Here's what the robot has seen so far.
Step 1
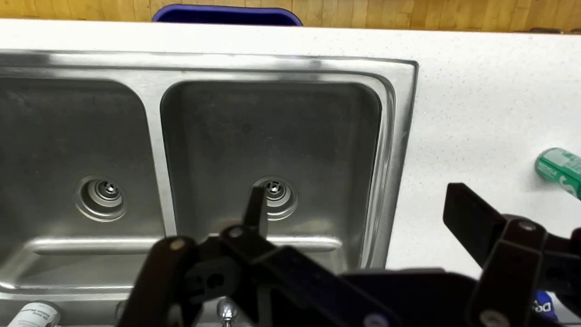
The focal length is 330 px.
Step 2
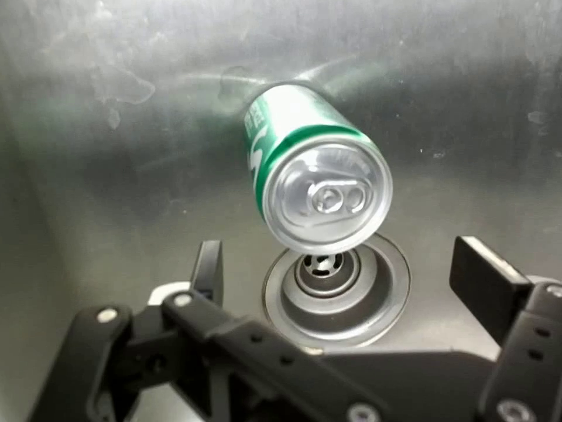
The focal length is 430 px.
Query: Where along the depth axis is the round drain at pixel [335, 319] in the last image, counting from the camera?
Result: roughly 33.4 centimetres
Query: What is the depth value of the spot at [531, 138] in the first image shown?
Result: roughly 57.4 centimetres
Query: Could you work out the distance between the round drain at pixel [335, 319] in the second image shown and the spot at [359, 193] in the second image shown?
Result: roughly 18.2 centimetres
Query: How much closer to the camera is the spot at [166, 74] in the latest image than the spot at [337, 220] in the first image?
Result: 52.5 centimetres
